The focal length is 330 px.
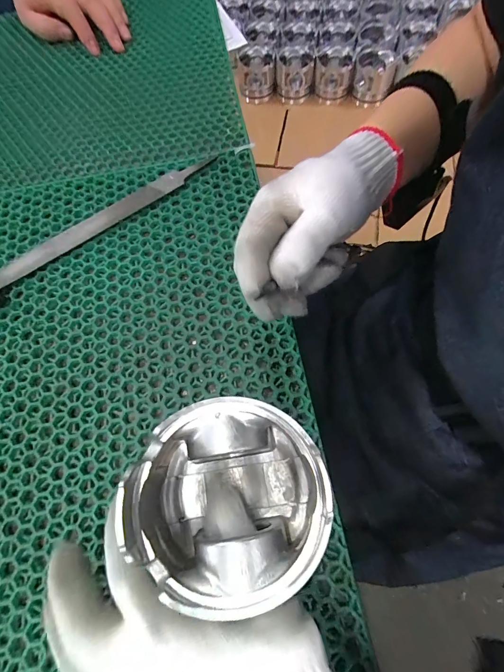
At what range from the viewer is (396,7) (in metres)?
0.819

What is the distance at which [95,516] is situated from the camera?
226 millimetres

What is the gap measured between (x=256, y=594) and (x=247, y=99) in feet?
3.367

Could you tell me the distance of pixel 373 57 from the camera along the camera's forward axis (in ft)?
2.537

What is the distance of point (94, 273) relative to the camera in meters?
0.295

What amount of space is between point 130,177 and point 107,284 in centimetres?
12.5

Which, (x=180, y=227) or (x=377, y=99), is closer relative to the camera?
(x=180, y=227)

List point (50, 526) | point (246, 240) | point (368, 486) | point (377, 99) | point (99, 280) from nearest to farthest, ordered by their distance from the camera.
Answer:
point (246, 240), point (50, 526), point (99, 280), point (368, 486), point (377, 99)

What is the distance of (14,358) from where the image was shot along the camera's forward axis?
0.270 m

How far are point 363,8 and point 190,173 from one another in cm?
91.4

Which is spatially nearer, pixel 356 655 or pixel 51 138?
pixel 356 655

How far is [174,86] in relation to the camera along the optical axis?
1.300 feet

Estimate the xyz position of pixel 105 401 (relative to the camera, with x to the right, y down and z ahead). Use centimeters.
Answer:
(-11.2, 5.0, 25.3)

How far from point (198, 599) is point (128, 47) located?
1.918 feet

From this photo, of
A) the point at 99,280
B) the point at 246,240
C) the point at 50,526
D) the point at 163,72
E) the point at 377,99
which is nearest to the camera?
the point at 246,240

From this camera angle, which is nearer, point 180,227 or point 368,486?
point 180,227

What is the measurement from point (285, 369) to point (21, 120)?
418 millimetres

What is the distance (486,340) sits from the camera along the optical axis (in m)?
0.205

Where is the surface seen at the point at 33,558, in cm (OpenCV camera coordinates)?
(-14.3, 14.6, 21.8)

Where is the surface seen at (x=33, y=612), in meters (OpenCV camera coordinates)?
(-0.137, 0.172, 0.207)

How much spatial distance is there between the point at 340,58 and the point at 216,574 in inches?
40.27

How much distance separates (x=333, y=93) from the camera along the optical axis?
83.5cm

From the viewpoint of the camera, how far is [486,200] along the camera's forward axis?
0.189 m
